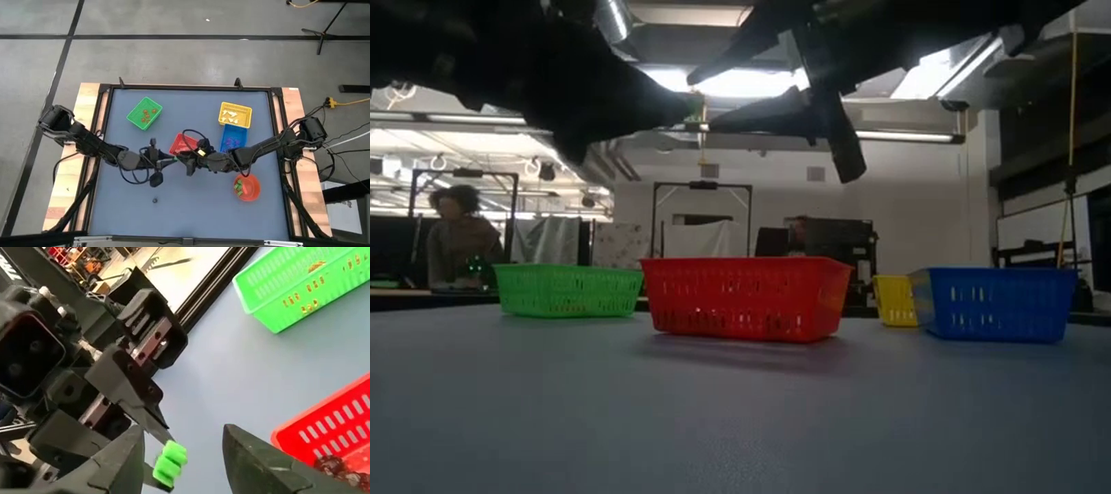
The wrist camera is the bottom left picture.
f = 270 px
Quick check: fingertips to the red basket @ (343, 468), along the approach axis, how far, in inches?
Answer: About 3.0 inches
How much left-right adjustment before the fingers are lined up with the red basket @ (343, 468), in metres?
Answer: Right by 0.132 metres
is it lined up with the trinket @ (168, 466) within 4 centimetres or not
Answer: Yes
